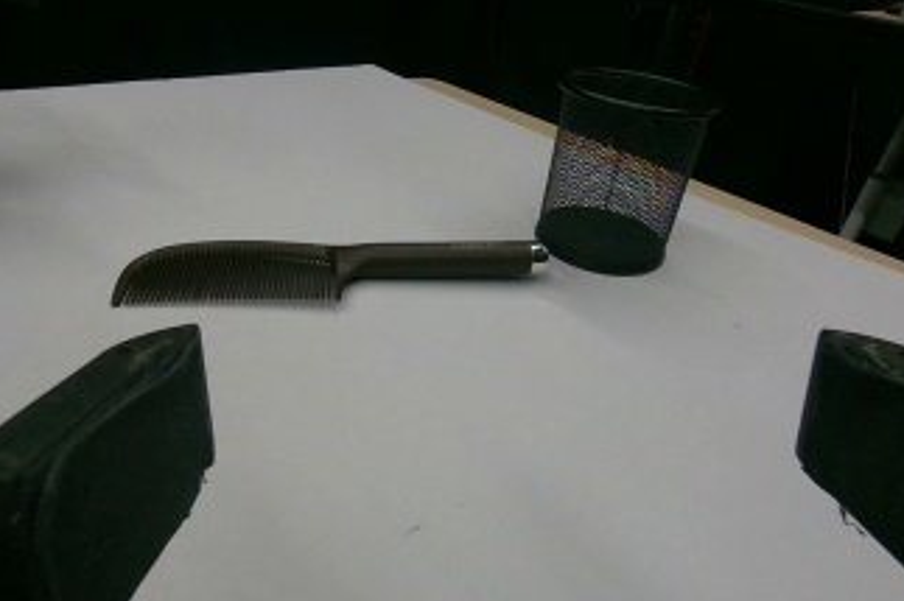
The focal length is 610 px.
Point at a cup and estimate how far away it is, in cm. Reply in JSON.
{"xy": [622, 171], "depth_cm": 32.6}
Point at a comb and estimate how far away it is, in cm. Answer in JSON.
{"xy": [309, 269], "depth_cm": 31.1}
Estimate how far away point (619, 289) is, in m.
0.34
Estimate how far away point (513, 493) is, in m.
0.22
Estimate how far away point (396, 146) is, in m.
0.50
